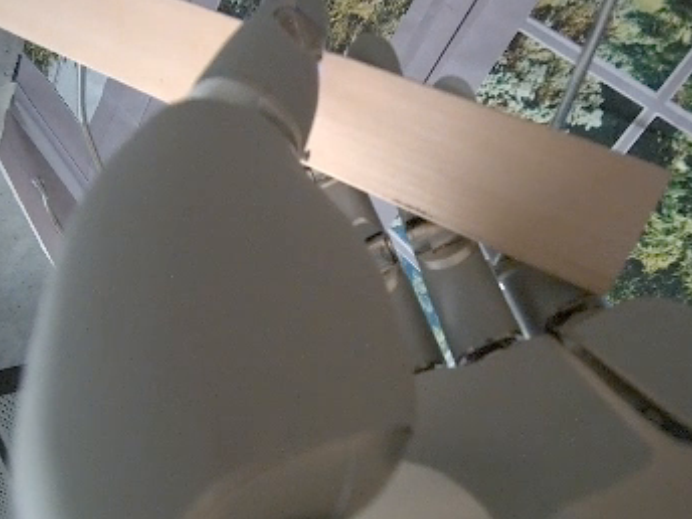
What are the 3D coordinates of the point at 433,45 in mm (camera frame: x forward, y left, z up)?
(407, -79, 179)

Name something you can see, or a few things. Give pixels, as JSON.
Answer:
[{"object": "bar", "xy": [401, 141]}]

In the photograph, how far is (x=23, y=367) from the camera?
1313mm

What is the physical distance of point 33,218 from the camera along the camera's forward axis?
0.770 m

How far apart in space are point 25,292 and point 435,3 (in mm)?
1240

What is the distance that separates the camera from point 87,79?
0.683 metres

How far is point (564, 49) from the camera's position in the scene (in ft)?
1.164

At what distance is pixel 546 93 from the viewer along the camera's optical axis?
362 millimetres

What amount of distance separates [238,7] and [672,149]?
1.501ft

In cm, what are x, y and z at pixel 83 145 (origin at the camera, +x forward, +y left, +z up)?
(69.4, 41.1, 16.3)

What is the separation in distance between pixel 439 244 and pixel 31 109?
0.900m

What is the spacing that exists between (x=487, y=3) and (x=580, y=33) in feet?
0.261

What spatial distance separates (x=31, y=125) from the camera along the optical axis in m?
0.779

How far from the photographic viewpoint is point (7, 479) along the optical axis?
110.7 centimetres

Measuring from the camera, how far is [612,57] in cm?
34.1
